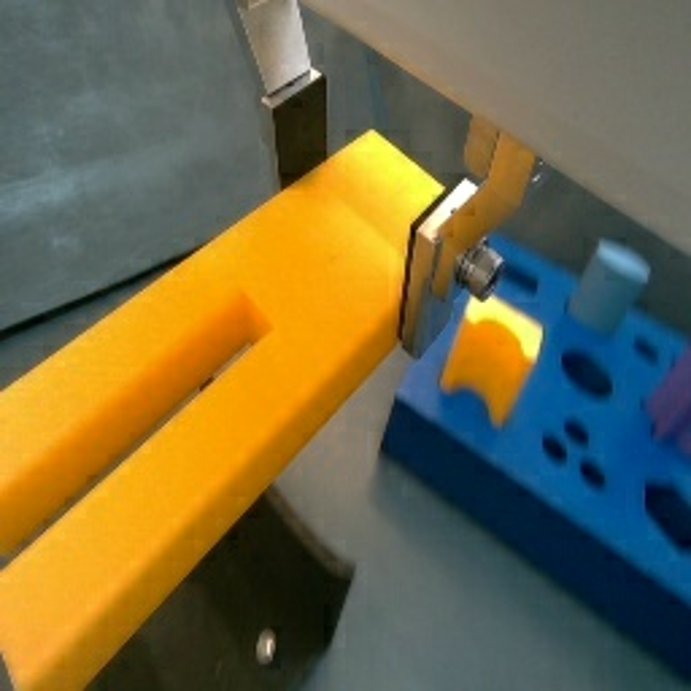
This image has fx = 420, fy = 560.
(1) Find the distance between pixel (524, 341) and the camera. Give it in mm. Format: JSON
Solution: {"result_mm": 268}
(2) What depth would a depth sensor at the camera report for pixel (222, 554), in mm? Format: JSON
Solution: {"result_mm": 254}
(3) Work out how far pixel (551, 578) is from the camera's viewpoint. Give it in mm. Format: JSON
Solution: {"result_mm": 288}
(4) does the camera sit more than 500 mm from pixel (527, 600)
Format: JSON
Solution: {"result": false}
